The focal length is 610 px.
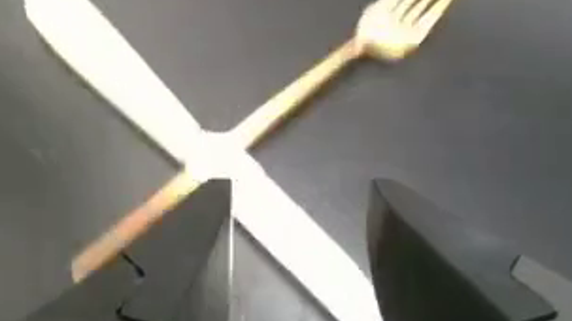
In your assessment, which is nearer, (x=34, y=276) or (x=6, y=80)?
(x=34, y=276)

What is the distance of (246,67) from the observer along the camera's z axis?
277 mm

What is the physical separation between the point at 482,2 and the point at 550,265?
130 mm

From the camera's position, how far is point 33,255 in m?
0.235

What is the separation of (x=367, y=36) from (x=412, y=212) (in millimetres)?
204

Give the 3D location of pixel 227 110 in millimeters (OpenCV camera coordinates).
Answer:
(-26, -22, 266)

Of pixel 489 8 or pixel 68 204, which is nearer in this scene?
pixel 68 204

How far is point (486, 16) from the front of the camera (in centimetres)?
29.6

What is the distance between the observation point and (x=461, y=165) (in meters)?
0.260

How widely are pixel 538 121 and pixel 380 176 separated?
0.249 feet

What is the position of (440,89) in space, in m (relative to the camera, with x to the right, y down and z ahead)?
(0.069, -0.032, 0.277)

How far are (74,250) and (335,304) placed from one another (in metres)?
0.101

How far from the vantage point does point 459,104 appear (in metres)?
0.273

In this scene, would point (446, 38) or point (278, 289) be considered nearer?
point (278, 289)

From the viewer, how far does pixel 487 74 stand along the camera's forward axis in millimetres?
281

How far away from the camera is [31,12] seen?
286mm

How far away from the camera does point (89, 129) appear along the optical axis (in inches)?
10.23

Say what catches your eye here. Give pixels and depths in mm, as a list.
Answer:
- slim gold fork (374, 42): 283 mm
- white-handled knife (129, 97): 267 mm
